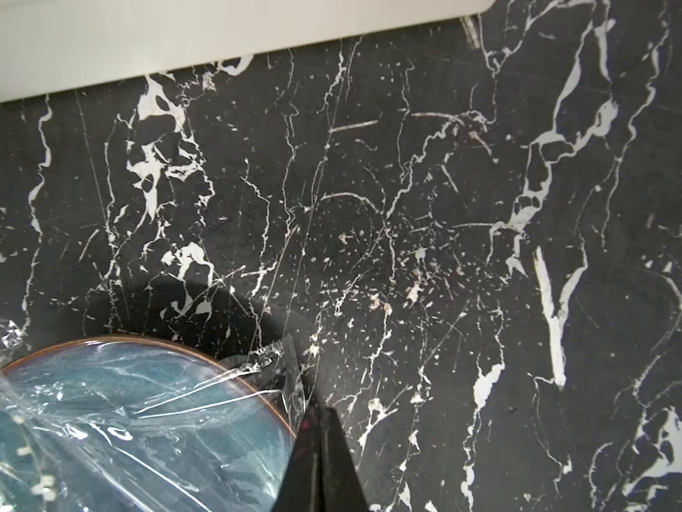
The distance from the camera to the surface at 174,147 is 16.0 cm.
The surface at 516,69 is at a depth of 17.8 cm.
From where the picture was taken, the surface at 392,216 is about 17.3 cm away.
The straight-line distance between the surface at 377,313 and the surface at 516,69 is 15.8 cm.
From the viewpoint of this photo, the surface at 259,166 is 16.5 cm away.
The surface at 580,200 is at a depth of 18.4 cm.
